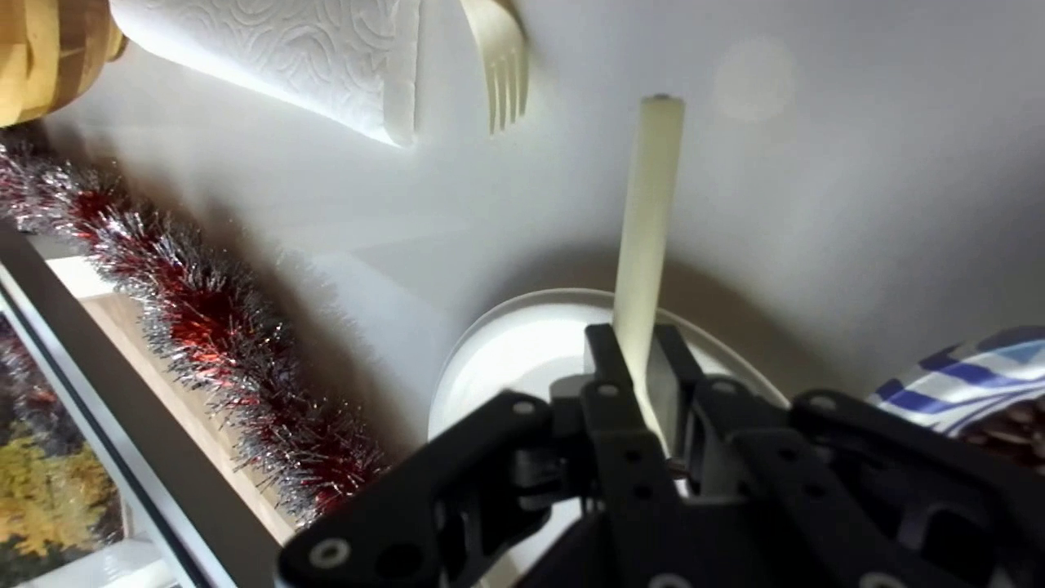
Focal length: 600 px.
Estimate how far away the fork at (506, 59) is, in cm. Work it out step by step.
Real size: about 2.0 cm
Edge pixels: (483, 65), (528, 55)
Size in pixels = sqrt((528 - 483)^2 + (65 - 55)^2) = 46 px
Distance from the camera = focal length * real size / size in pixels = 600 * 2.0 / 46 = 26.1 cm
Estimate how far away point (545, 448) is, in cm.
11.9
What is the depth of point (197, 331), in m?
0.462
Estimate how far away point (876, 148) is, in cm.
18.2
